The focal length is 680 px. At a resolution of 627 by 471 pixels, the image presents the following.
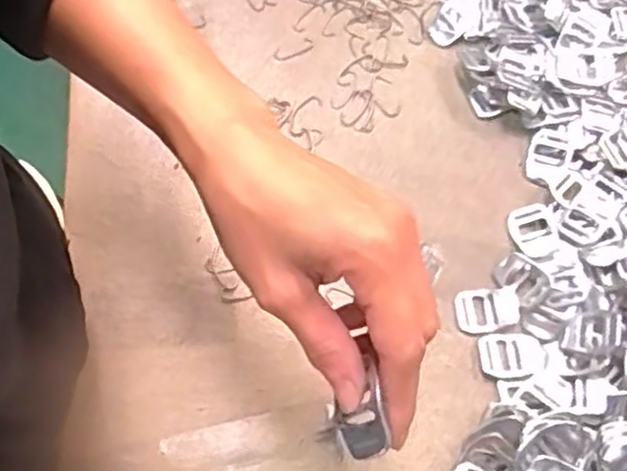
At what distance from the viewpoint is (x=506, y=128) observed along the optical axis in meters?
0.525

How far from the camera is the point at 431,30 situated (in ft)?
1.820

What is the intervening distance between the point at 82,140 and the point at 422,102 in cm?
26.4

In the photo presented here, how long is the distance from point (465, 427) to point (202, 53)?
29.1cm

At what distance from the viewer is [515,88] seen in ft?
1.689

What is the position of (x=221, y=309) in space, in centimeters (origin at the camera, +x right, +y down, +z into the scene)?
(-6.5, 5.0, 46.3)

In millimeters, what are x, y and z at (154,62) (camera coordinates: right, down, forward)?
(-65, -71, 269)

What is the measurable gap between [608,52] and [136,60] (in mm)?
414

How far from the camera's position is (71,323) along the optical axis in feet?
1.321

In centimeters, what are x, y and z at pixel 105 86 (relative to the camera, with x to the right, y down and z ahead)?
(-9.9, -7.1, 31.2)

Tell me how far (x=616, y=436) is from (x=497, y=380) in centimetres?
7.3

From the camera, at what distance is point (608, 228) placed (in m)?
0.476

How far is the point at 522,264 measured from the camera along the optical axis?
47.8 cm

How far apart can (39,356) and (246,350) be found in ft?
0.456

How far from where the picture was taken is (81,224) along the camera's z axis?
487 millimetres

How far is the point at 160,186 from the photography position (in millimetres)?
492

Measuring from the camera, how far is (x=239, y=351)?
45.4 cm

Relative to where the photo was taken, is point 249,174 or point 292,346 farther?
point 292,346

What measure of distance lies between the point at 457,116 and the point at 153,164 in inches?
9.22
